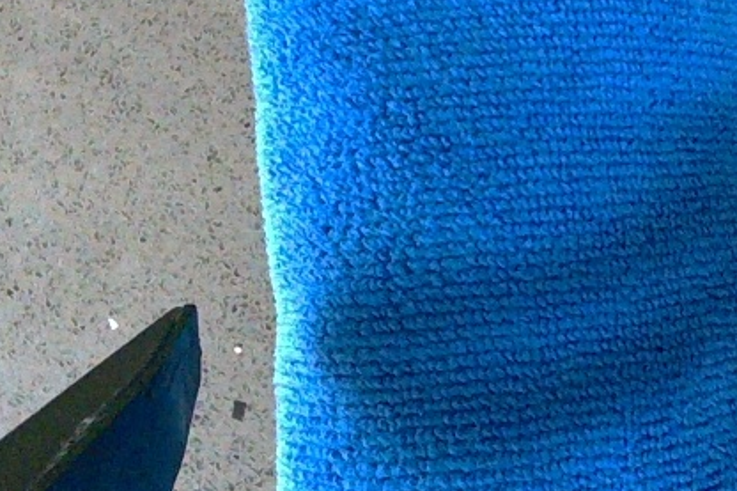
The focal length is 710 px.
* **fingertip-to-towel at (537, 158) distance:** 2.8 cm
